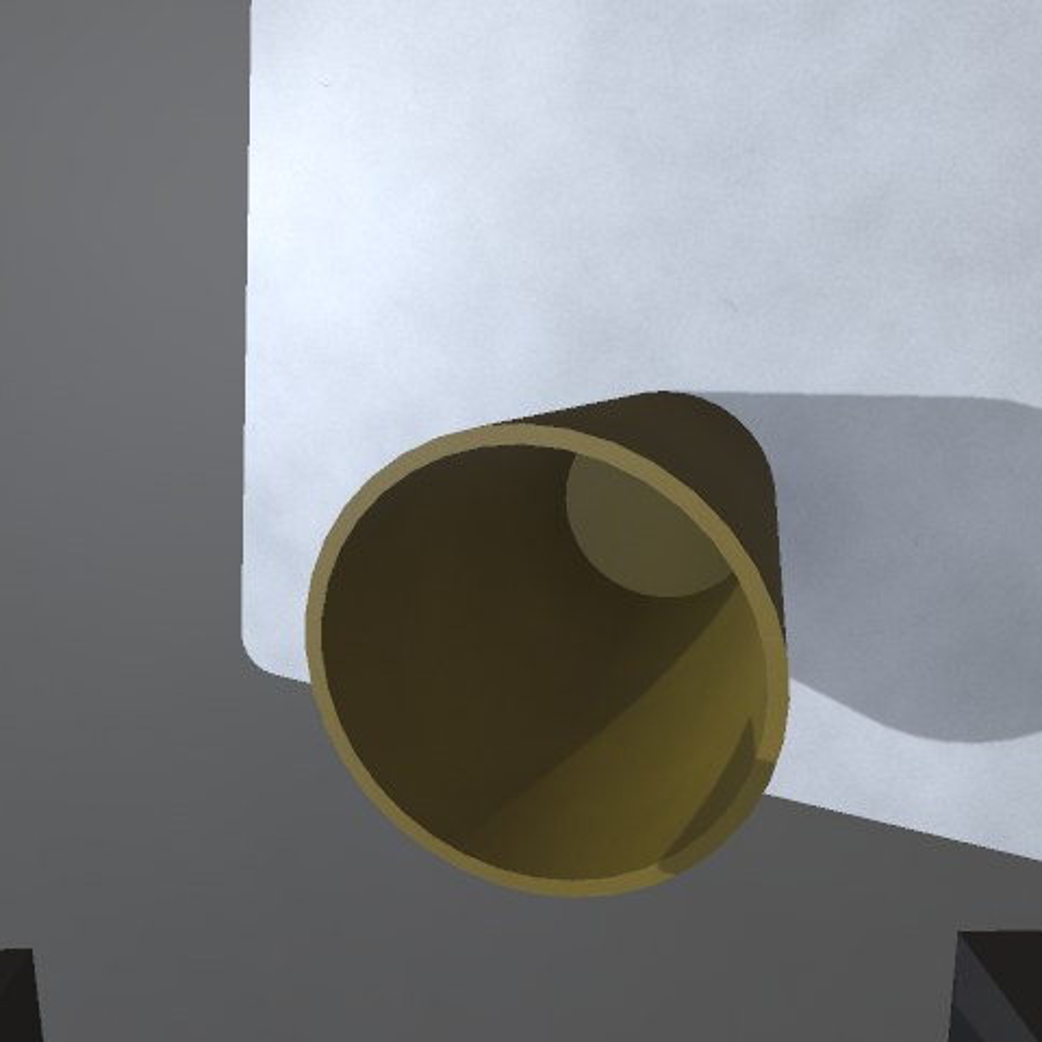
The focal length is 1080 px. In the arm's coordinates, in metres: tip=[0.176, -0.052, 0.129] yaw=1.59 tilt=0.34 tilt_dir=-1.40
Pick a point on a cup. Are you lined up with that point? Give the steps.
Cup: at (561, 641)
Spot straight below the gripper: (726, 542)
Offset right in the picture ≈ -0.031 m
Offset up in the picture ≈ -0.015 m
Picture right, in the arm's axes = (cos(yaw), sin(yaw)) = (cos(1.59), sin(1.59)) = (-0.019, 1.000)
Picture up, in the arm's axes = (-sin(yaw), cos(yaw)) = (-1.000, -0.019)
Move = offset right × picture right + offset up × picture up = -0.031 × (-0.019, 1.000) + (-0.015) × (-1.000, -0.019) = (0.016, -0.031) m
Target = tip + move = (0.176, -0.052) + (0.016, -0.031) = (0.192, -0.083) m
Length of the move = √(0.016² + (-0.031)²) = 0.035 m
Lined up (within 0.02 m)? 0.035 ≥ 0.02, so no
